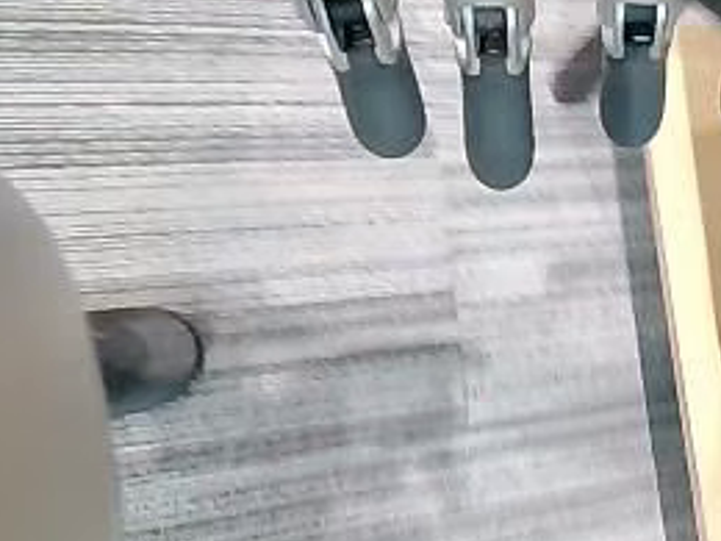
Guess how far the spot at (284, 384) is from the lens. Give it in centimeters.
about 56.4 cm
What depth does the camera see the spot at (533, 373) at in centimeters?
about 58.3 cm
Depth reading at the spot at (453, 248) in centimeters?
about 58.7 cm
Now find how far the spot at (500, 375) is from the spot at (248, 539). Give it in centimeters.
about 19.1 cm
